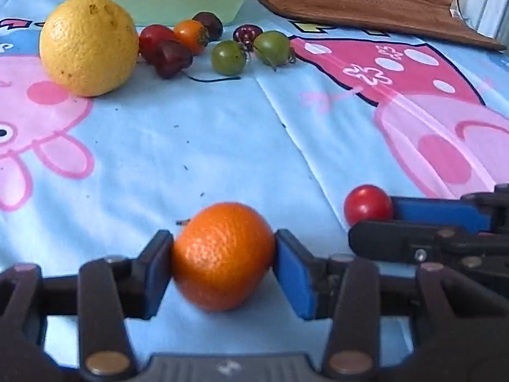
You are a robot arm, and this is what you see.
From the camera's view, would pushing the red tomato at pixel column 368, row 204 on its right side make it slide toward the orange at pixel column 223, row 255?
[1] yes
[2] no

1

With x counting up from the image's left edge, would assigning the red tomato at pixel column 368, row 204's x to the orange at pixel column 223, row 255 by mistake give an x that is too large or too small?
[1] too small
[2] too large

2

